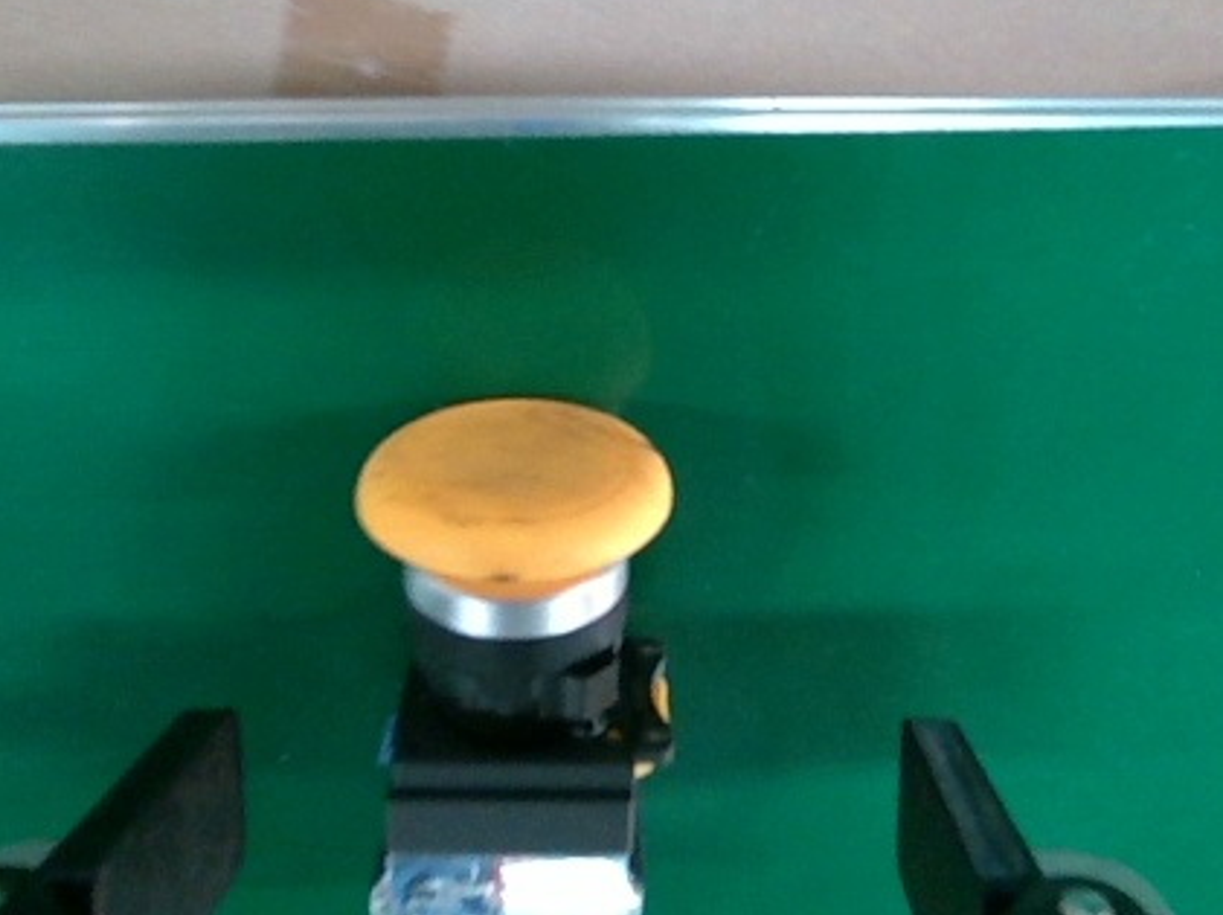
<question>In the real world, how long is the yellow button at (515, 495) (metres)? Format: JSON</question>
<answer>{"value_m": 0.040}</answer>
